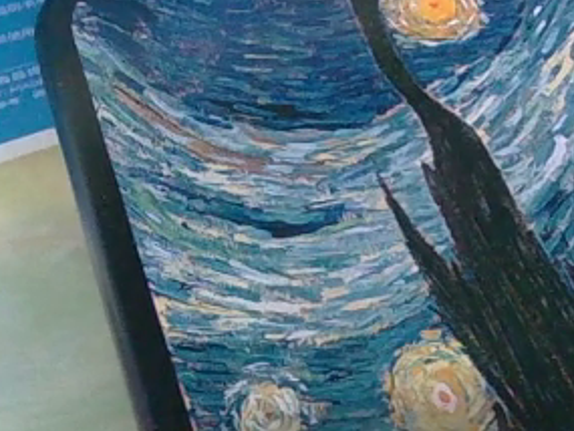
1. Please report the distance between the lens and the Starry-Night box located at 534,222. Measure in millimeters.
107 millimeters, roughly.
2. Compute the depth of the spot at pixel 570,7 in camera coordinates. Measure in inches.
Around 4.8 inches.
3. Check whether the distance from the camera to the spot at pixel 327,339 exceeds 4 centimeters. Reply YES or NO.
YES.
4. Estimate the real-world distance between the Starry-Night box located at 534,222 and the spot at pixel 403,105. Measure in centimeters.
My estimate is 2.5 centimeters.
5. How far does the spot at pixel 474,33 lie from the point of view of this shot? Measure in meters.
The depth is 0.119 meters.
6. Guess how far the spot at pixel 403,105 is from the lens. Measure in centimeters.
About 11.3 centimeters.
